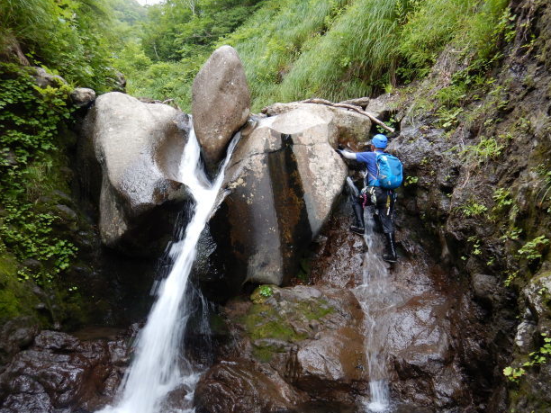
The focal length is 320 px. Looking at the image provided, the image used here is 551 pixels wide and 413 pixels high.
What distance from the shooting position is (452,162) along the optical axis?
14.7 ft

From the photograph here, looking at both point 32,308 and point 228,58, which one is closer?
point 32,308

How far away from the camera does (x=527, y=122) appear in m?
3.53

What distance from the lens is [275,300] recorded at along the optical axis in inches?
178

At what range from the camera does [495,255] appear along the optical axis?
11.5ft

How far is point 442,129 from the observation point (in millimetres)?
4931

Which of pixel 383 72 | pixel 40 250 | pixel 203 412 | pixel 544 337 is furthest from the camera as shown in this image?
pixel 383 72

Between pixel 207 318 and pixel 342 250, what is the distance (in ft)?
7.76

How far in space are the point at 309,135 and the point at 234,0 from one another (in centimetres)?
1474

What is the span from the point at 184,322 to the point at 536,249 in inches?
164

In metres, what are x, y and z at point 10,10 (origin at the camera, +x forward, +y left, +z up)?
(4.47, 3.81, 2.81)

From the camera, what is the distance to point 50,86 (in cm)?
471

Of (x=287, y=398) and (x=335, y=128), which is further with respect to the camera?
(x=335, y=128)

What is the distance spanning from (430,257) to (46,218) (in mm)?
5609

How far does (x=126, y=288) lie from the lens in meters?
4.99

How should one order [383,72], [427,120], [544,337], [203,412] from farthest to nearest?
1. [383,72]
2. [427,120]
3. [203,412]
4. [544,337]

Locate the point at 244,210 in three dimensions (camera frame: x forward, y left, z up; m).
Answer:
(4.77, 0.47, -0.06)

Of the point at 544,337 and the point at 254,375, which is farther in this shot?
the point at 254,375

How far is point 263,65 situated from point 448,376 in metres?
9.36

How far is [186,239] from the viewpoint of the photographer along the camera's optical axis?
494cm

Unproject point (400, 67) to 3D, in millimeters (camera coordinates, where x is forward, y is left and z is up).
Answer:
(6495, -2502, 2807)

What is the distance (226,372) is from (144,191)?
2.73 m

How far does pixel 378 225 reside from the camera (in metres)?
5.32
